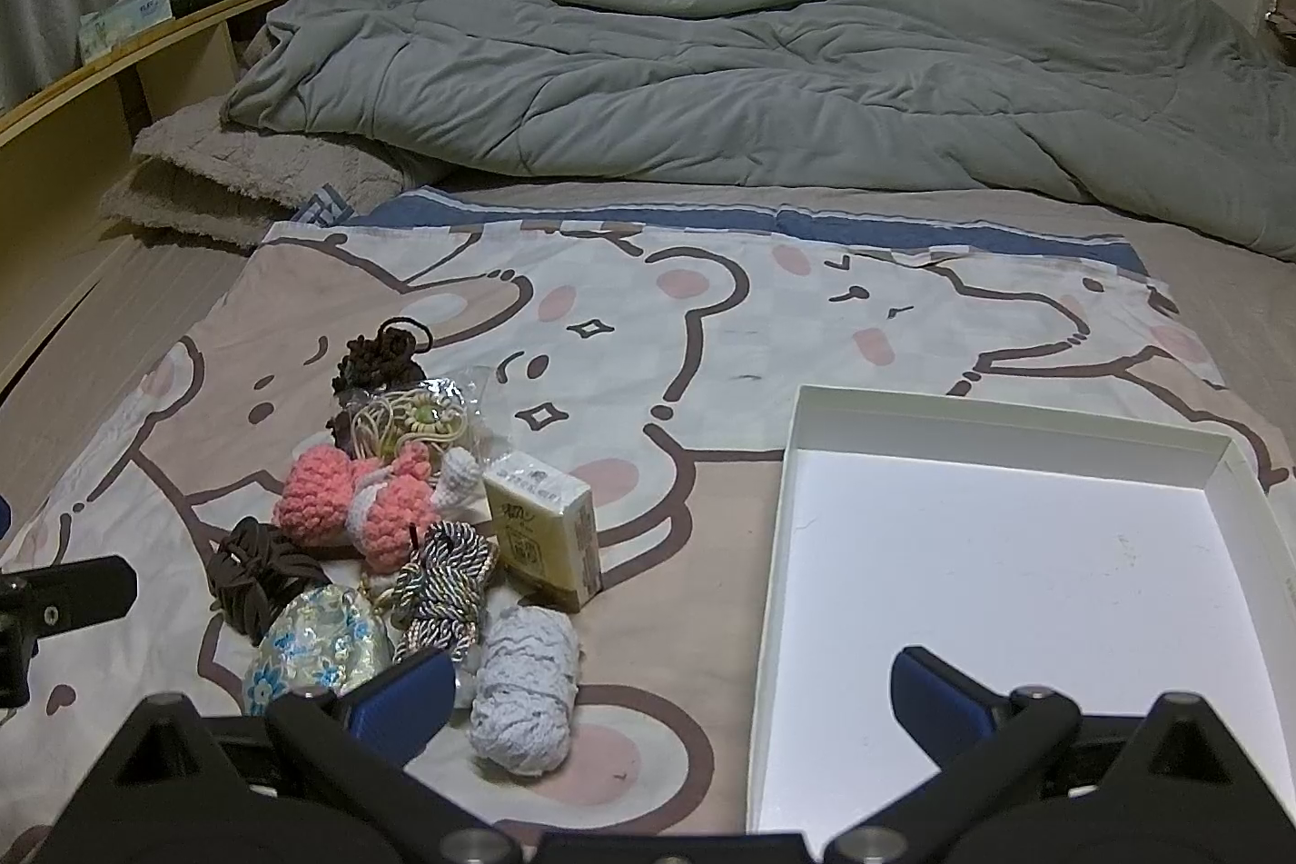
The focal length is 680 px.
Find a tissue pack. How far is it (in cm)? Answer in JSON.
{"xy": [546, 519], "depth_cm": 30.7}
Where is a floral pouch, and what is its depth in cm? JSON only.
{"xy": [319, 650], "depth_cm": 30.2}
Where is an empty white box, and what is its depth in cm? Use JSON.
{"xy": [1026, 582], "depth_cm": 34.6}
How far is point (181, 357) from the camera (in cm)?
49.8
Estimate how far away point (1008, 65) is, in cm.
70.8
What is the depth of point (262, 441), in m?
0.455
